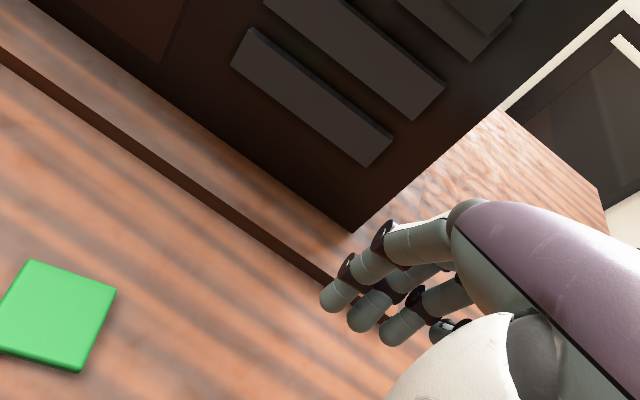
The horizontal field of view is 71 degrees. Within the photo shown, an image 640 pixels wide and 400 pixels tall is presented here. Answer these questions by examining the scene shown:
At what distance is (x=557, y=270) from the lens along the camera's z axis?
0.081 metres

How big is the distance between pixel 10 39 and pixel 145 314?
0.250 meters

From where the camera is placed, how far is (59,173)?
13.41 inches

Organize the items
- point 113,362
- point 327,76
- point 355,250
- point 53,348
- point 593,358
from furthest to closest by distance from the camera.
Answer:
point 355,250 > point 327,76 > point 113,362 > point 53,348 > point 593,358

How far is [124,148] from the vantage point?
1.259 feet

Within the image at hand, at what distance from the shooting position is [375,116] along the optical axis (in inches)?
14.30

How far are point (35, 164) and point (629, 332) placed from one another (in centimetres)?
37.5

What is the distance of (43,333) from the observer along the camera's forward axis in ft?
0.878

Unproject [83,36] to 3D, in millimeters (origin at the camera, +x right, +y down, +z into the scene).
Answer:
(-210, -145, 400)

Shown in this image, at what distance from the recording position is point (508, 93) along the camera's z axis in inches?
12.65

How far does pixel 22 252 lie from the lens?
0.296 meters

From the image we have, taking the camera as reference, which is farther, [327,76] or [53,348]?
[327,76]

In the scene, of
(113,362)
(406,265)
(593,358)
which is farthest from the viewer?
(113,362)

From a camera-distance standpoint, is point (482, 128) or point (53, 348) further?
point (482, 128)

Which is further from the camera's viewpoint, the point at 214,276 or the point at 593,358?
the point at 214,276

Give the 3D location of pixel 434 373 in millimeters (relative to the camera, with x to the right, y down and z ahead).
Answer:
(21, 31, 82)

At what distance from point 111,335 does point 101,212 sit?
9.6cm

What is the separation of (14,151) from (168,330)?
0.174 meters

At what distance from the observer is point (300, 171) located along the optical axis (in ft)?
1.379

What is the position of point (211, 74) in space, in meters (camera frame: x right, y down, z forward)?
(-0.093, -0.107, 0.385)

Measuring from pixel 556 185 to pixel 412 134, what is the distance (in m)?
0.649

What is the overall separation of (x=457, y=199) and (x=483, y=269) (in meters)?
0.567

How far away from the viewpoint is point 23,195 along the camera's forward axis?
1.040 feet
